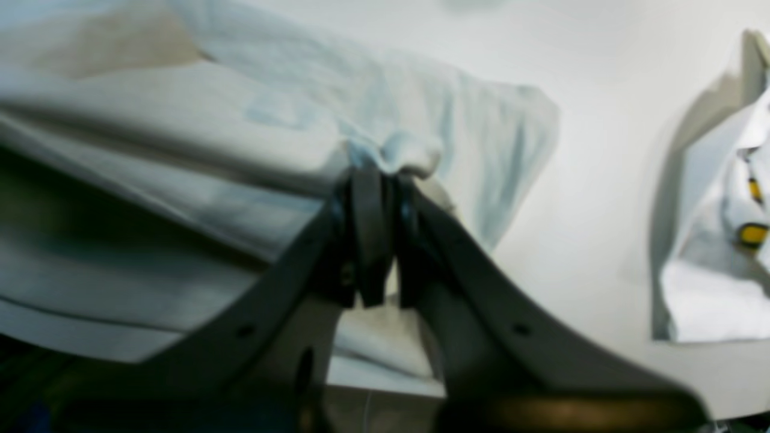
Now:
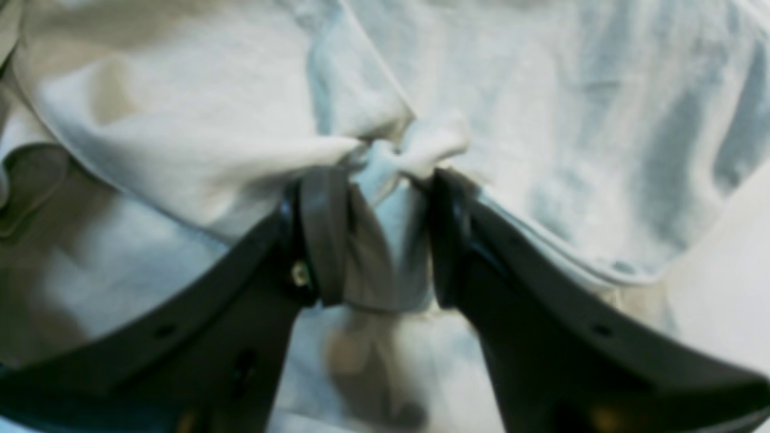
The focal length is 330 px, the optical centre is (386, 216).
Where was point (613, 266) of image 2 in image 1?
hidden
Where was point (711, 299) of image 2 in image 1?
[509, 263]
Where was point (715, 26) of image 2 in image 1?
[498, 112]
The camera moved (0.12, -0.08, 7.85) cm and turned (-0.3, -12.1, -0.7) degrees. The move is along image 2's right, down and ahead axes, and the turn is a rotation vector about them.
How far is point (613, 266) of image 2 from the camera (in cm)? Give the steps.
In image 1: hidden, so can't triangulate
Depth by eye ≈ 11.6 cm
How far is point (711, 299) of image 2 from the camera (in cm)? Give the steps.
In image 1: (509, 263)
Lens distortion: small
With the camera's turn undone = (509, 263) rotated by (0.3, 12.1, 0.7) degrees = (596, 268)
Parallax in x = 596 - 711 = -115 px
Pixels from centre = 596 - 386 = 210 px
Depth = (focal length * move right - pixels from centre * move ahead) / parallax = (330 * 0.12 - 210 * 7.85) / (-115) = (39.6 - 1648.5) / (-115) = -1608.9 / (-115) = 14.0 cm
